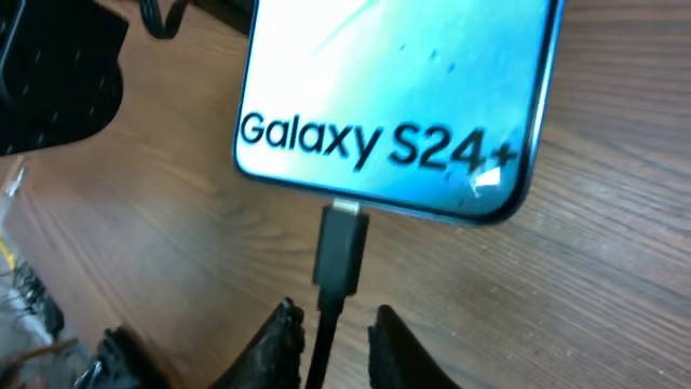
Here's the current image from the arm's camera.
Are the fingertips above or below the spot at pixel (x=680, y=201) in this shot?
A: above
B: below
B
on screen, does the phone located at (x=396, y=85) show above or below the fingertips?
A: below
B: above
B
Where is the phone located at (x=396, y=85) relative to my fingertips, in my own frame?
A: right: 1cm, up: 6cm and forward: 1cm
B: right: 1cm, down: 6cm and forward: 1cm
A
